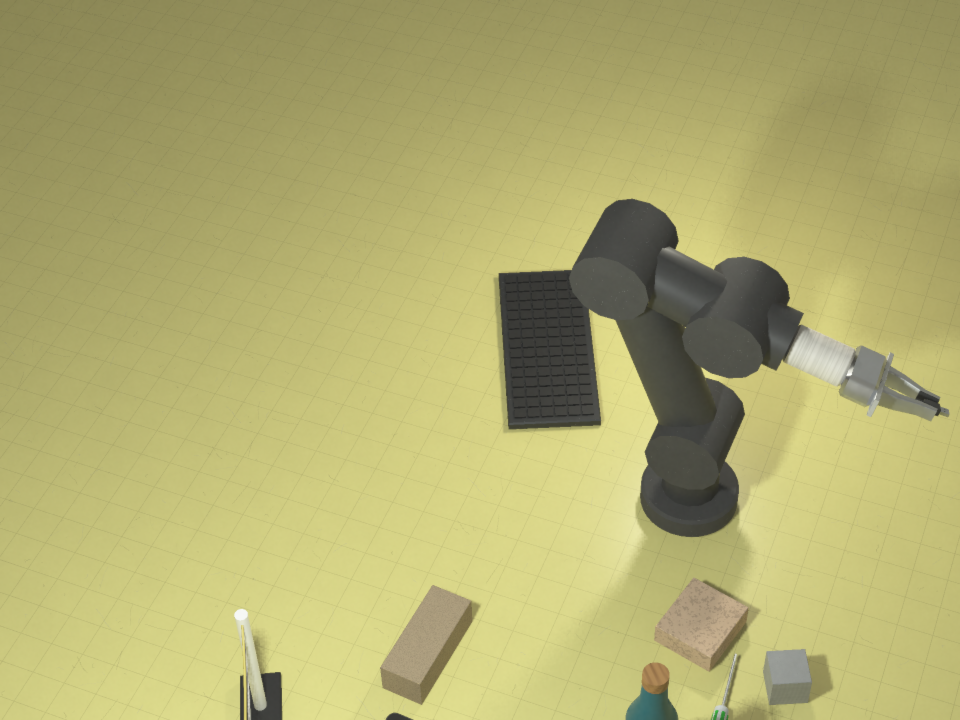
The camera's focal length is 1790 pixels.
> What is the distance between the camera and the cube near (x=787, y=677)?
About 218 centimetres.
> Is the box near (x=426, y=644) further back in the scene than the keyboard near (x=547, y=352)? (Y/N)
N.
> Nearer to camera: pixel (x=617, y=345), or pixel (x=396, y=643)?
Pixel (x=396, y=643).
> What is the depth value of pixel (x=662, y=245)?
About 213 centimetres.
> Next, the distance between the keyboard near (x=547, y=352) and the box near (x=426, y=644).
About 54 centimetres.
